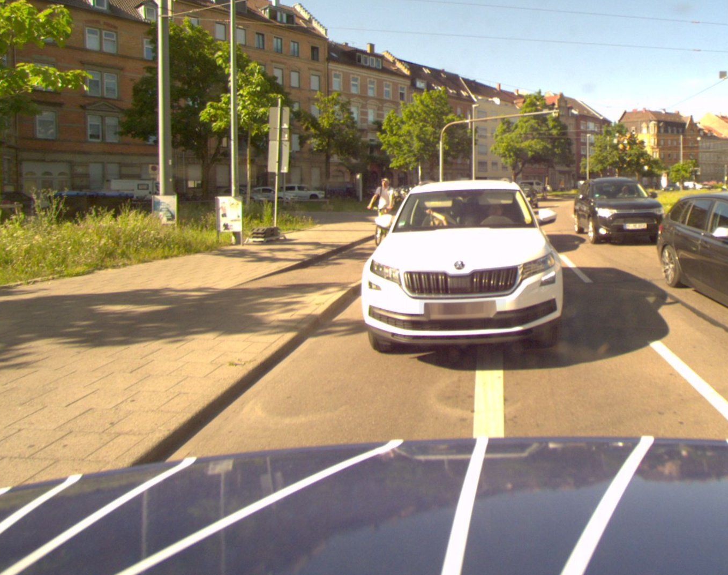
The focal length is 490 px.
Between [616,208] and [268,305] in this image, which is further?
[616,208]

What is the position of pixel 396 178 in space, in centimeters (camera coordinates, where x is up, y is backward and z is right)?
(1422, -6394, 466)

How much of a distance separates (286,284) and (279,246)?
510 cm

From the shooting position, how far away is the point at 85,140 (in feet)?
144

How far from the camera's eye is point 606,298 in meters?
6.63

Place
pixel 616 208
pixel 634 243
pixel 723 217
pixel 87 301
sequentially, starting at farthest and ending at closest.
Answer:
pixel 634 243
pixel 616 208
pixel 87 301
pixel 723 217

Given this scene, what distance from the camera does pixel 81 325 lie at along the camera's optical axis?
6875 mm

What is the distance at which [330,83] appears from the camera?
55700mm

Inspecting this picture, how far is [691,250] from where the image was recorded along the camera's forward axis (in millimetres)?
5364

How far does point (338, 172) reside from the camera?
60.6 m

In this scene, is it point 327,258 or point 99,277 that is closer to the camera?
point 99,277

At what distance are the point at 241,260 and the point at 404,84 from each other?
5743cm

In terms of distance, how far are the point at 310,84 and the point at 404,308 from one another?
55.4 m

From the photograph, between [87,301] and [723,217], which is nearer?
[723,217]

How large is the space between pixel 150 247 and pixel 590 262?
9332mm

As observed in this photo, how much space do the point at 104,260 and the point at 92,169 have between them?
38696mm

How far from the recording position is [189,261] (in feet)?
38.7

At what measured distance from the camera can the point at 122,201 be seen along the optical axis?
23.1m

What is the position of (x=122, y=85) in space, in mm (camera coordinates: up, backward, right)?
(17084, -44333, -19333)

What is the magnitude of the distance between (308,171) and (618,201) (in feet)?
153

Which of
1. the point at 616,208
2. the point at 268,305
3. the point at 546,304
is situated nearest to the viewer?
the point at 546,304

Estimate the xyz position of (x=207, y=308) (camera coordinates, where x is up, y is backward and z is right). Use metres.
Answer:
(-0.22, -7.51, -1.97)

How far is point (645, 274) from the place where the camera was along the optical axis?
794 cm
